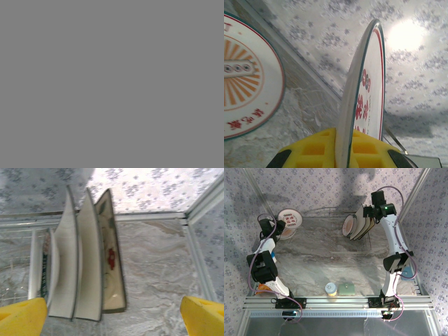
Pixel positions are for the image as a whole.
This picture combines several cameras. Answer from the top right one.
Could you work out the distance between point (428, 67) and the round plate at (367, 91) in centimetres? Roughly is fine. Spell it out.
twenty-eight centimetres

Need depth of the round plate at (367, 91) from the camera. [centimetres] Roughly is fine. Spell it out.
fifteen centimetres

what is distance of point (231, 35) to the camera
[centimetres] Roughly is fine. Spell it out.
twenty-three centimetres

